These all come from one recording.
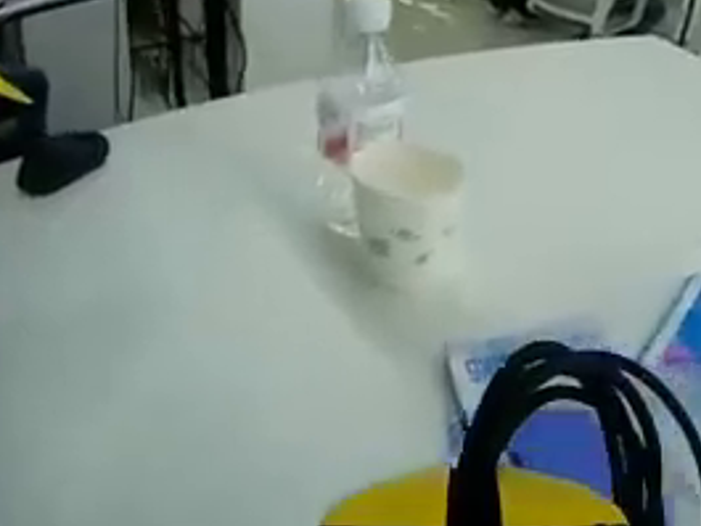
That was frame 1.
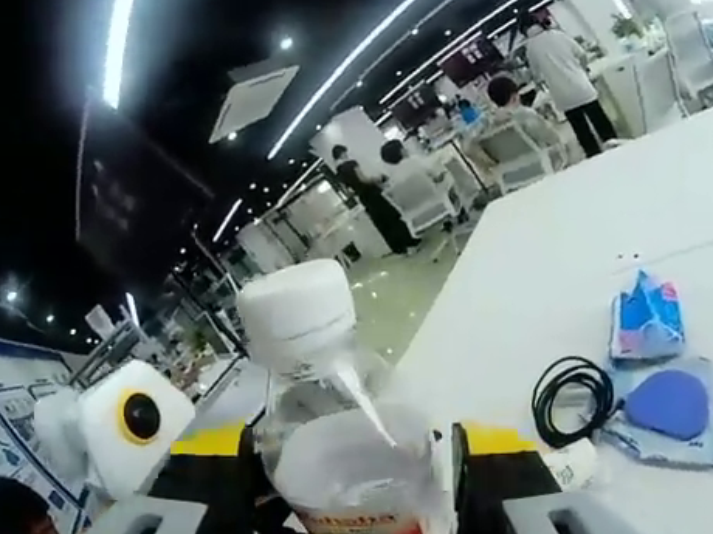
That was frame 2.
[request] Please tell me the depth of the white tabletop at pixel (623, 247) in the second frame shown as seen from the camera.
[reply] Around 45.0 cm.
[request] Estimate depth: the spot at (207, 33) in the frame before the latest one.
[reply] 83.8 cm from the camera.
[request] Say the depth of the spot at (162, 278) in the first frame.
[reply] Around 39.0 cm.
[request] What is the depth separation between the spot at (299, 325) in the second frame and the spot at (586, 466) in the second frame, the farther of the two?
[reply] 12.7 cm.
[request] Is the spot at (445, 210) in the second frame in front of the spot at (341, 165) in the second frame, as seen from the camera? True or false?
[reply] True.
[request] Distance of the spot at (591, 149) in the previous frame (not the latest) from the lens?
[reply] 54.9 cm, roughly.
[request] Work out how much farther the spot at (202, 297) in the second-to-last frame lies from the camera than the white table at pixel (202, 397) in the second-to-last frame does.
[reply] Roughly 6.3 cm.
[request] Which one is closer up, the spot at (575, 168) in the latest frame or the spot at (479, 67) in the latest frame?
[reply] The spot at (575, 168) in the latest frame is closest.
